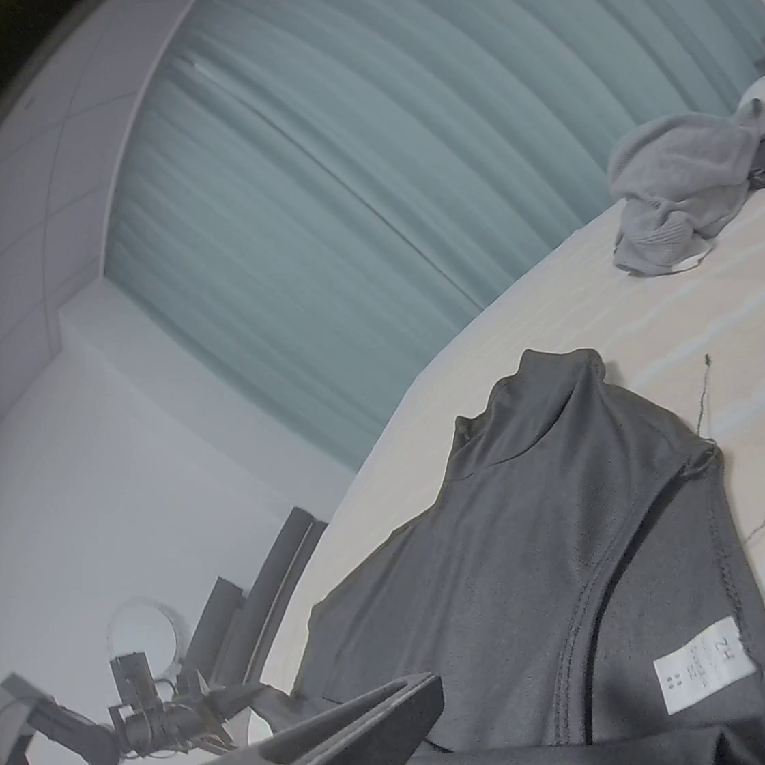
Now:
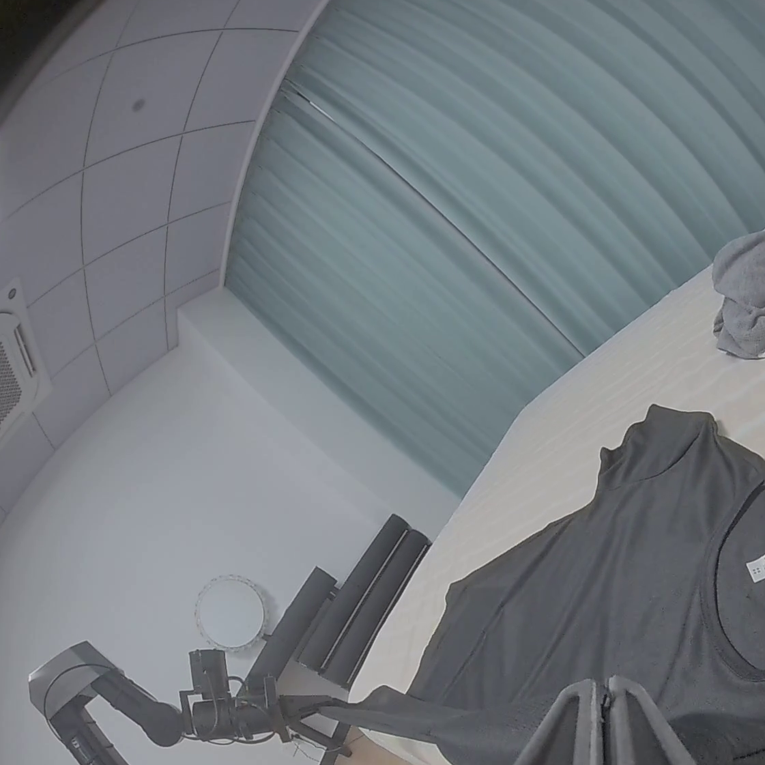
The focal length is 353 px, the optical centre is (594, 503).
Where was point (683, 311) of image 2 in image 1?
[586, 244]
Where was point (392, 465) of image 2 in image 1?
[289, 453]
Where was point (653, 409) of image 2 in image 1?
[527, 356]
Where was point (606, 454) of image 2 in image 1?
[463, 426]
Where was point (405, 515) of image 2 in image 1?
[308, 507]
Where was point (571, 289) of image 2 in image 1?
[468, 237]
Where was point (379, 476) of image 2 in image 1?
[277, 467]
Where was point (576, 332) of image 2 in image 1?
[477, 288]
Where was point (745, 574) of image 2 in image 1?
[646, 681]
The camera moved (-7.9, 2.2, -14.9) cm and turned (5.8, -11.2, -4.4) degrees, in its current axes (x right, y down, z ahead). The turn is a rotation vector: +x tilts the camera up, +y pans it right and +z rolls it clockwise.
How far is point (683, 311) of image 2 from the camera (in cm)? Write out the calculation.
In image 1: (586, 244)
Lens distortion: too large to triangulate
Depth ≈ 86.5 cm
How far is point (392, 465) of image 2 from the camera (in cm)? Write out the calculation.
In image 1: (289, 453)
Lens distortion: too large to triangulate
Depth ≈ 242.1 cm
